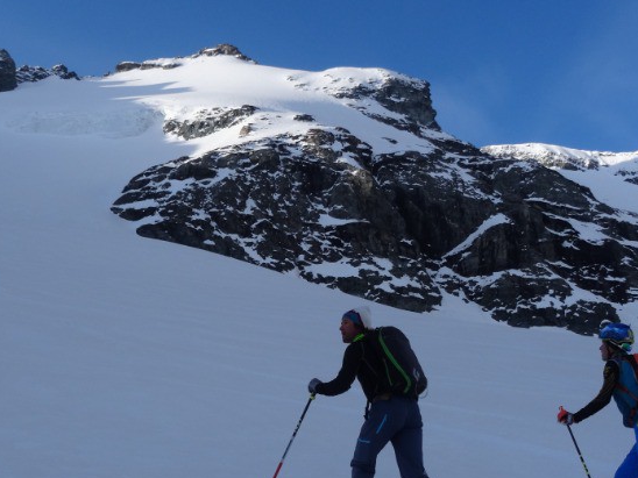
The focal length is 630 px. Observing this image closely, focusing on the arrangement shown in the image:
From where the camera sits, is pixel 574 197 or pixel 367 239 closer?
pixel 367 239

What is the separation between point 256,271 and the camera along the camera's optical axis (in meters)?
32.7

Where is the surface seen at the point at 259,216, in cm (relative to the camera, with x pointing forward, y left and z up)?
(5563, 534, 191)

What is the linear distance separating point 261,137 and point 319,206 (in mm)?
13605

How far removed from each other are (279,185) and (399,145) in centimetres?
2388

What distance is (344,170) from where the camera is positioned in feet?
211

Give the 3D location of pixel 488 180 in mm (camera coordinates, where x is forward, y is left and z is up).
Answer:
(74578, -19733, 6713)

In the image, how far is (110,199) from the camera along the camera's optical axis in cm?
5413

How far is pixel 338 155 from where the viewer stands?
66.4 meters

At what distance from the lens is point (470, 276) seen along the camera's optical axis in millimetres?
60925

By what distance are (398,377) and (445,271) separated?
57439 millimetres

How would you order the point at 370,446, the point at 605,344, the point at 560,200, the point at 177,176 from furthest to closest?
the point at 560,200 → the point at 177,176 → the point at 605,344 → the point at 370,446

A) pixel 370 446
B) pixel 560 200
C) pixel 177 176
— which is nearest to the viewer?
pixel 370 446

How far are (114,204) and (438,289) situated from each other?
29.5m

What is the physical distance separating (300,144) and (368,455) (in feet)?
207

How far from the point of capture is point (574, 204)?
78.5 metres

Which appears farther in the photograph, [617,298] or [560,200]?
[560,200]

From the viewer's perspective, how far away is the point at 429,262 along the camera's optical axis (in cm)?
6196

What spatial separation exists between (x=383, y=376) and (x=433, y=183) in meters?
64.9

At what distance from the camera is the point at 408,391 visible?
499 centimetres

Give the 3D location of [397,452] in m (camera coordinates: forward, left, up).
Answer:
(4.99, -0.64, -1.75)

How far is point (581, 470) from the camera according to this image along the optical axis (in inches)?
316
